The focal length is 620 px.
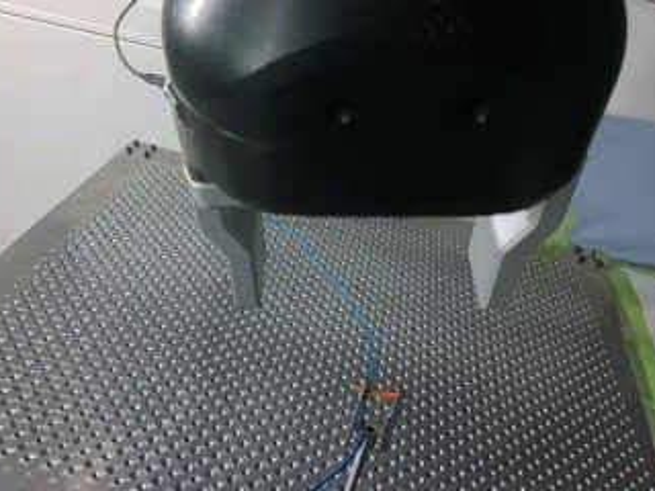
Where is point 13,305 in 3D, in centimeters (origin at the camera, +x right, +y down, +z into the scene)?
(-34.3, 6.6, 67.9)

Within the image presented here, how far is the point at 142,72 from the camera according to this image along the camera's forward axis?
1495 millimetres

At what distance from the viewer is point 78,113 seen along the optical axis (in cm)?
157.6

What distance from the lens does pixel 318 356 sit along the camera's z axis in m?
0.70

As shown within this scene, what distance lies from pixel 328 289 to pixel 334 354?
0.419ft

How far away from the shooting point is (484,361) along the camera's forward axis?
0.75m

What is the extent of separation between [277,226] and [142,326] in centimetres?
30.0

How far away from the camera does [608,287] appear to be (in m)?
0.96

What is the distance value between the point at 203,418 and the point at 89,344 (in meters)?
0.15

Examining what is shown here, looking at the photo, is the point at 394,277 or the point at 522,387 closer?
the point at 522,387

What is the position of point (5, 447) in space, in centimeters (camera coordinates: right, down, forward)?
(-27.6, 17.3, 52.9)

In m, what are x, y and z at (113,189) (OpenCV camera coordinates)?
(-0.320, -0.084, 0.933)

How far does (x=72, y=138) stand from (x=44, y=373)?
1.15 meters

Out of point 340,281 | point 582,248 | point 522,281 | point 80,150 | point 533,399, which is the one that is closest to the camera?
point 533,399

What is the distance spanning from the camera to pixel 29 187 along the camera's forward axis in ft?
5.63

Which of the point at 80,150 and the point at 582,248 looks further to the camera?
the point at 80,150

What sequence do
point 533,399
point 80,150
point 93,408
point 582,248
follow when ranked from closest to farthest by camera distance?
point 93,408 → point 533,399 → point 582,248 → point 80,150

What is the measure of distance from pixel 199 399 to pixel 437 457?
242 mm

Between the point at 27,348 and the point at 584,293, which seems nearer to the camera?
the point at 27,348

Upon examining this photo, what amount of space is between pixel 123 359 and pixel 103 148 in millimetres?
1106

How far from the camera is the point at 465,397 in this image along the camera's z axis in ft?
2.27

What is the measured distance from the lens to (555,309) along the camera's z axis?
34.73 inches

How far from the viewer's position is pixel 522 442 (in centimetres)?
64.9
